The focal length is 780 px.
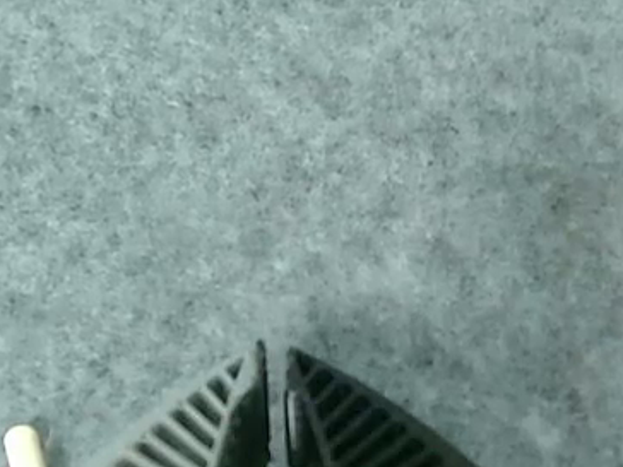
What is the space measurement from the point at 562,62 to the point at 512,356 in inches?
2.68

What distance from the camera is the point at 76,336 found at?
164 mm

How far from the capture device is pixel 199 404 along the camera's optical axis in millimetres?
119

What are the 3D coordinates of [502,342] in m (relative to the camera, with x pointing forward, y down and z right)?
(0.168, 0.024, 0.042)

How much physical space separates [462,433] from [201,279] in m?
0.066

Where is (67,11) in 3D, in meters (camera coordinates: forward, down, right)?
(0.172, -0.048, -0.052)

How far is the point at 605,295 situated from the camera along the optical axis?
0.171m

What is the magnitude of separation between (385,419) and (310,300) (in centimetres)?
5.8

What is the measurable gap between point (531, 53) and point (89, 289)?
0.111 meters

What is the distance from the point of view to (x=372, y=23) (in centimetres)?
17.6

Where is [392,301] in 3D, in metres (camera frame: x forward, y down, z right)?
(0.168, 0.015, 0.018)

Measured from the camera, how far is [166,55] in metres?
0.172

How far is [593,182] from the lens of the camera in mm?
174

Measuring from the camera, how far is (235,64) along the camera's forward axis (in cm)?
17.3

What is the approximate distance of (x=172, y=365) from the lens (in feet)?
0.540

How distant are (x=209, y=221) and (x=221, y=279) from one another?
13 millimetres

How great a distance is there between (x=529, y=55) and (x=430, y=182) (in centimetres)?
3.8

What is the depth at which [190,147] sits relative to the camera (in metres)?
0.170
